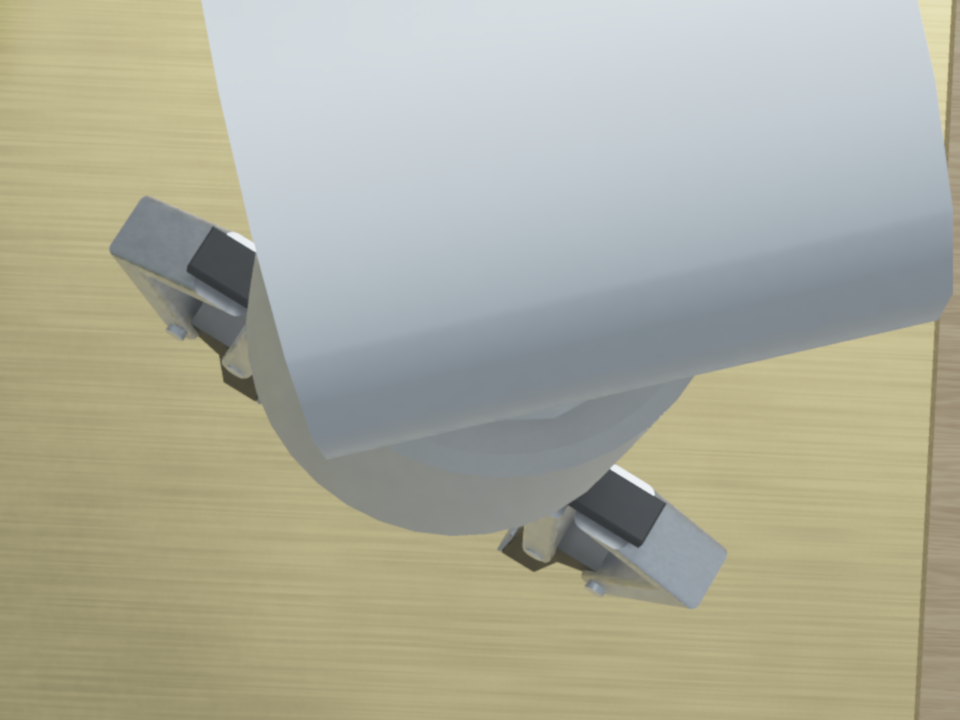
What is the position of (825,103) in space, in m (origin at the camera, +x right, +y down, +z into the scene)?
(0.041, -0.030, 0.324)

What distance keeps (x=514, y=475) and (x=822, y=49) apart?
0.120 m

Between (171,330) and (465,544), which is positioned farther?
(465,544)

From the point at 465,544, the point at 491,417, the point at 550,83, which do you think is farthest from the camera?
the point at 465,544

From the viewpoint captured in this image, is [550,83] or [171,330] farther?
[171,330]

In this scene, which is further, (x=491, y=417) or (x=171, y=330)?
(x=171, y=330)

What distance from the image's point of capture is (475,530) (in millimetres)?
480

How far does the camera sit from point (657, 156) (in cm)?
32.5

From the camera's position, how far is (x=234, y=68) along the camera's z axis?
32.5cm

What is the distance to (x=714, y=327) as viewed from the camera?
342mm

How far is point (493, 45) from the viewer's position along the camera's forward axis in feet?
1.063

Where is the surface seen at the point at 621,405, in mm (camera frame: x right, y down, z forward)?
(22, 7, 426)

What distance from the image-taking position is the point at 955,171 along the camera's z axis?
1.513 m

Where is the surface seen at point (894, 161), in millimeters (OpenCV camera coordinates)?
(49, -24, 328)

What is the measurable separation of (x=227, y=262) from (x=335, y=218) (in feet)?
0.716

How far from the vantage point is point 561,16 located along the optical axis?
1.062 ft

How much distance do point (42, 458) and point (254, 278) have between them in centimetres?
44.0

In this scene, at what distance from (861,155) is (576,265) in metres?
0.036

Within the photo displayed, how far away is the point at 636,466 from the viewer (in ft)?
2.881

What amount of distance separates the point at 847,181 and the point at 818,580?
56.2 cm

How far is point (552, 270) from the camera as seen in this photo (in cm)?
33.0

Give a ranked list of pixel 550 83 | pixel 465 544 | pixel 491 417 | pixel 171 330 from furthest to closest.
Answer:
pixel 465 544 > pixel 171 330 > pixel 491 417 > pixel 550 83

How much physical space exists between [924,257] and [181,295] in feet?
0.862
